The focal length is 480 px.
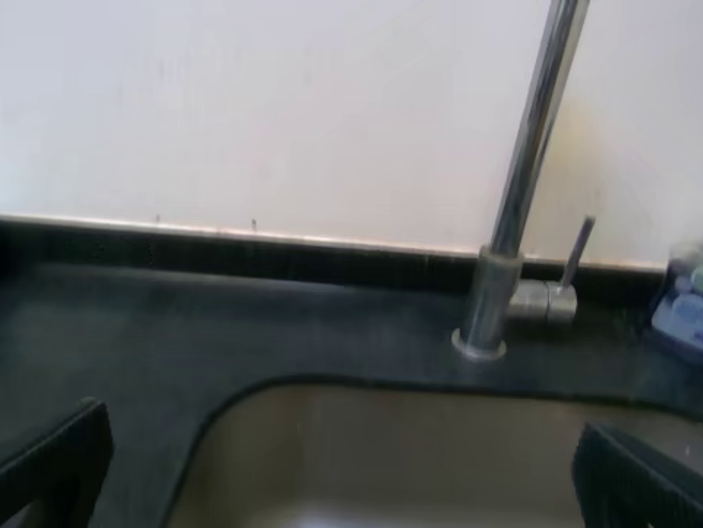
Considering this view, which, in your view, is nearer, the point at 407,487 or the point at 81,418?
the point at 81,418

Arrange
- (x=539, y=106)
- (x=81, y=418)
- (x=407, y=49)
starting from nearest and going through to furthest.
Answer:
(x=81, y=418) → (x=539, y=106) → (x=407, y=49)

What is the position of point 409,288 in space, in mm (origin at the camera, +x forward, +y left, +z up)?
(457, -55, -23)

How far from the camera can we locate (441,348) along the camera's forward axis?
38.8 cm

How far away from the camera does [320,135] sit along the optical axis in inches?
16.44

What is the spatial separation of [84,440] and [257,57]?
365mm

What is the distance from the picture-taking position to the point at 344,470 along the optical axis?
0.328 meters

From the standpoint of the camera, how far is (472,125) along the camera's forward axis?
0.413m

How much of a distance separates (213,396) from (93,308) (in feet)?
0.512

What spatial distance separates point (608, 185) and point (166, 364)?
0.406 metres

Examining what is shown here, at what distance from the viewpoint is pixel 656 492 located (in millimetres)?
72

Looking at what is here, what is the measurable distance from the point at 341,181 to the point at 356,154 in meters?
0.027

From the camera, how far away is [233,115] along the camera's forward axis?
0.410 metres

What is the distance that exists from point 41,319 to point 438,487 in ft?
1.112

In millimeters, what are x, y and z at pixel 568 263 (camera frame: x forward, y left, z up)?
(374, -169, 0)

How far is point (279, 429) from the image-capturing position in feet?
1.105

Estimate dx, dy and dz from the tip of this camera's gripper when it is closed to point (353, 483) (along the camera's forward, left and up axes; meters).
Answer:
(0.226, -0.002, -0.119)

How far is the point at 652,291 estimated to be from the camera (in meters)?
0.452

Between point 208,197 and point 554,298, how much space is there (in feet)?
1.022

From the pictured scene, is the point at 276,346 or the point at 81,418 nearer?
the point at 81,418

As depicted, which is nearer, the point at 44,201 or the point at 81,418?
the point at 81,418

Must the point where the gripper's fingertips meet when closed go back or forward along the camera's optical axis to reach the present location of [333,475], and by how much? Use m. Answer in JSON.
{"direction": "forward", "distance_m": 0.228}

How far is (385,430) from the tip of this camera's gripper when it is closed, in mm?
261

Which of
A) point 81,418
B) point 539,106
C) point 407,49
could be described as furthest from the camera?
point 407,49

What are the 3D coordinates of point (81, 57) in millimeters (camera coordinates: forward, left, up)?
(389, 222, 169)

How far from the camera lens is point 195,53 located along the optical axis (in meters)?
0.388

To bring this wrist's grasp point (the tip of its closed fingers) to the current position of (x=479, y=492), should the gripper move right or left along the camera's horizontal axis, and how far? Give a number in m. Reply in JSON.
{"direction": "right", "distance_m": 0.088}
